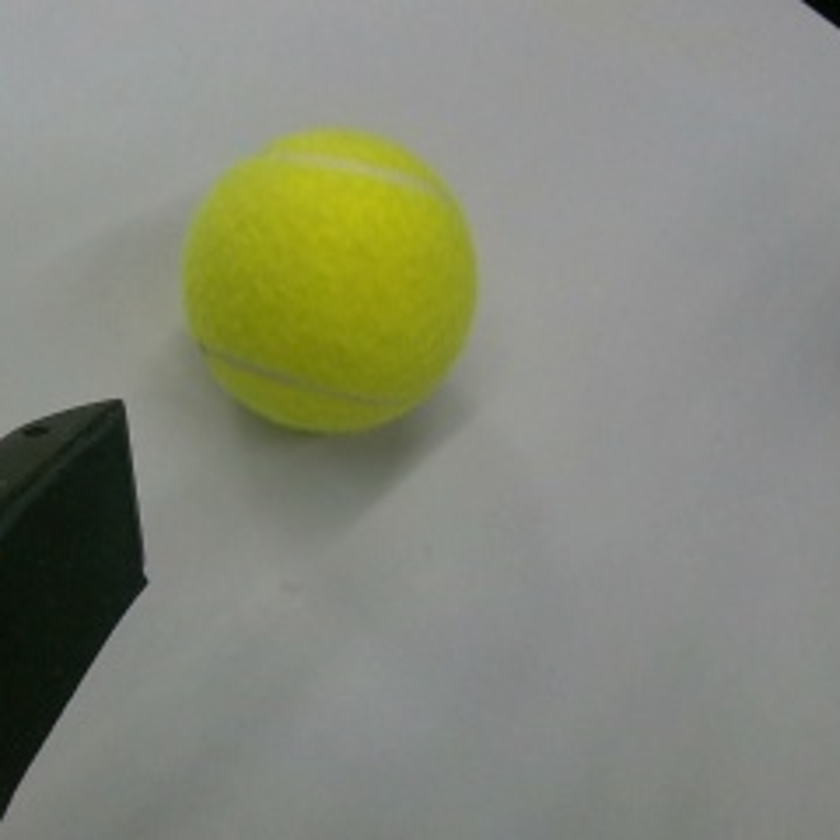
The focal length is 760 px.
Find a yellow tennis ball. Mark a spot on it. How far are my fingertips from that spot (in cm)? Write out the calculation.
Where the fingertips would meet: at (484, 433), depth ≈ 11.2 cm
Yellow tennis ball: at (330, 278), depth ≈ 14.3 cm
Forward = object depth - fingertip depth = 14.3 - 11.2 = 3.1 cm
Right of the fingertips ≈ -2.6 cm
Down from the fingertips ≈ -2.9 cm
Distance = sqrt(forward^2 + right^2 + down^2) = sqrt(3.1^2 + (-2.6)^2 + (-2.9)^2) = 5.0 cm
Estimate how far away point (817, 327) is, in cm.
27.0
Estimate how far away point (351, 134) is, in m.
0.160
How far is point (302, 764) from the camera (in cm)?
15.8
